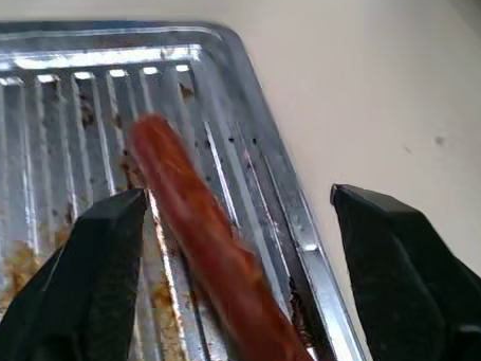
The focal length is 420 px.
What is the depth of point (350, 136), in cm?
16.0
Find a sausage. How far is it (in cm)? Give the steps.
Location: (218, 258)
Edge pixels: (194, 270), (243, 243)
Size in pixels = sqrt((243 - 194)^2 + (270 - 243)^2) = 56 px
True size ≈ 1.7 cm
Distance = focal length * true size / size in pixels = 420 * 1.7 / 56 = 12.8 cm
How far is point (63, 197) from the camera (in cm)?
12.8
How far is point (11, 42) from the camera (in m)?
0.146
